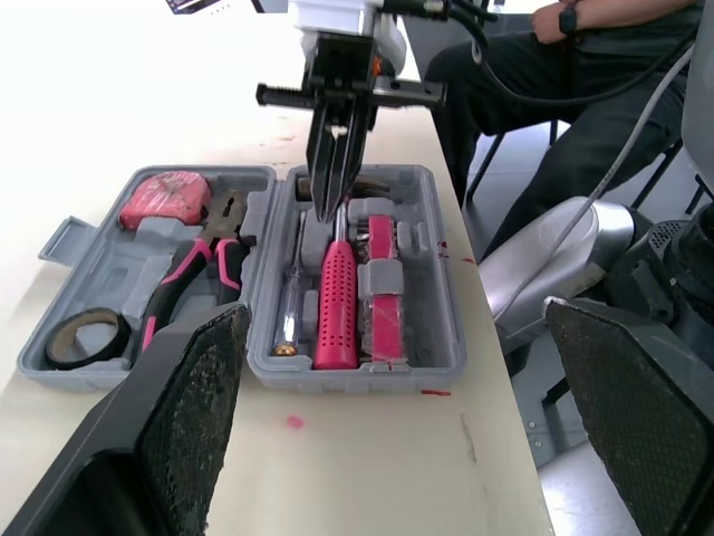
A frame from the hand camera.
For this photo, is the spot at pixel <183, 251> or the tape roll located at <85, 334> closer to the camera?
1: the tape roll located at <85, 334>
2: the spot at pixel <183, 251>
1: the tape roll located at <85, 334>
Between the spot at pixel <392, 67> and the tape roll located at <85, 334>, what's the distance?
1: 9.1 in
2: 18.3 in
1: 9.1 in
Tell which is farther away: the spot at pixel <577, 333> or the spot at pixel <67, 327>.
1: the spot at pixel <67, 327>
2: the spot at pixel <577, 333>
1: the spot at pixel <67, 327>
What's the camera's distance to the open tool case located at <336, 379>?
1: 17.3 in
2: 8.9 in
2: 8.9 in
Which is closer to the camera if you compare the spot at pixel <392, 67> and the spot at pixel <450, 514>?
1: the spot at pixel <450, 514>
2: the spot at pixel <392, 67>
1: the spot at pixel <450, 514>
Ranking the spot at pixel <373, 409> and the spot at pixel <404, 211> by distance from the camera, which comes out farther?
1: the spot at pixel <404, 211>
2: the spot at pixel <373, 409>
1: the spot at pixel <404, 211>
